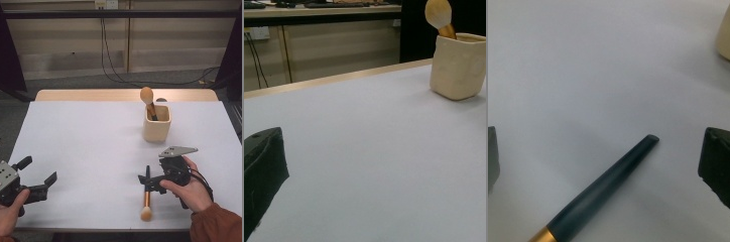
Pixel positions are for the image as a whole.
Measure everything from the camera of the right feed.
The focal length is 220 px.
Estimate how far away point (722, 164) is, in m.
0.07
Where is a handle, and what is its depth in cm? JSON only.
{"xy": [607, 184], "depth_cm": 14.3}
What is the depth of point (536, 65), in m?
0.23
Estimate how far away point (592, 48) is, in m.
0.23
